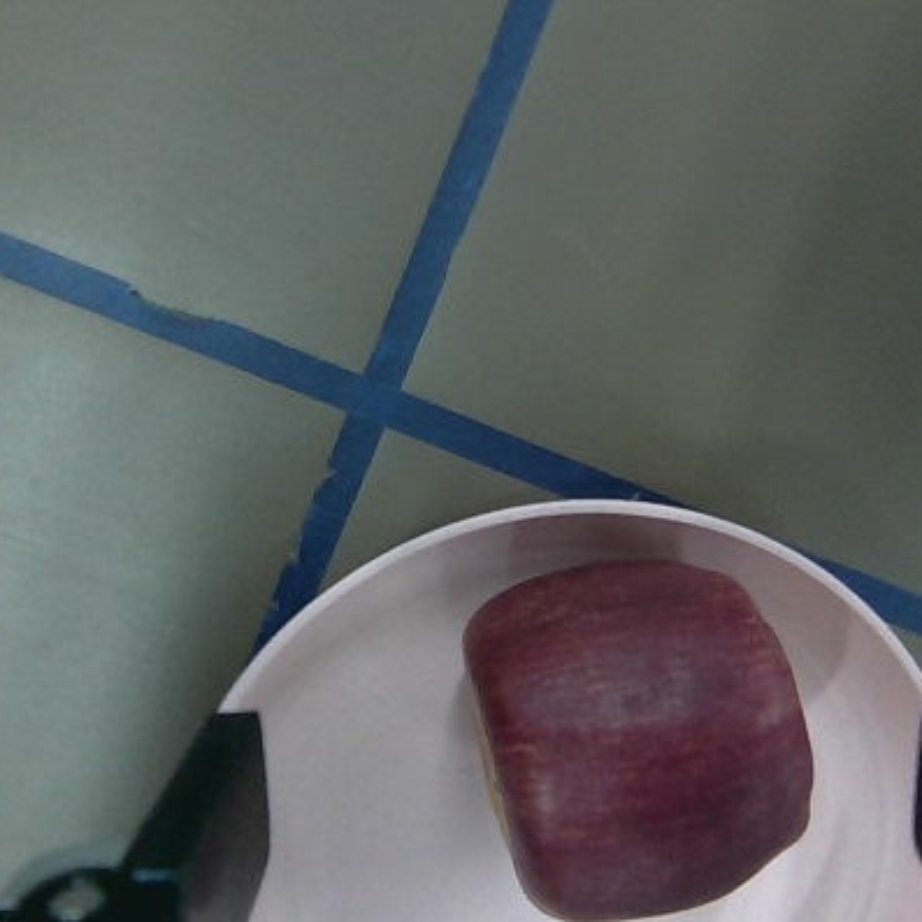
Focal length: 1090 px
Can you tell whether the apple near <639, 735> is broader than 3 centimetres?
Yes
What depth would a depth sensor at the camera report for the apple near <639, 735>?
20.7 centimetres
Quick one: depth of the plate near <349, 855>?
27.9 centimetres
